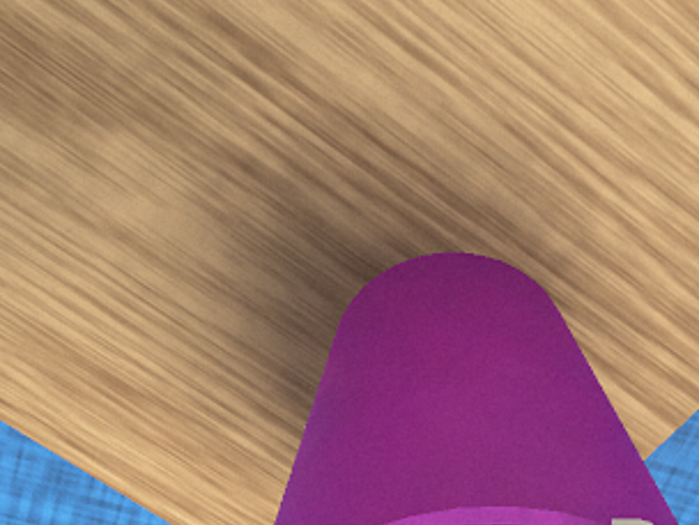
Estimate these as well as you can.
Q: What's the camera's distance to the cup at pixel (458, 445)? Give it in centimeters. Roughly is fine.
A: It's 16 centimeters away.
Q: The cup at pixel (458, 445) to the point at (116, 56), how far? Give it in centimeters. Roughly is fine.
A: About 11 centimeters, straight-line.
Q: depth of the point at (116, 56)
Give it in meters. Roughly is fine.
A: Somewhere near 0.23 meters.
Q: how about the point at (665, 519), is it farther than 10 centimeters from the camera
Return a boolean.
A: True
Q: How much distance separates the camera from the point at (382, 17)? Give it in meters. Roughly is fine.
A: 0.22 meters, roughly.
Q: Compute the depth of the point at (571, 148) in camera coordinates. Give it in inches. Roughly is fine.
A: That's 9 inches.
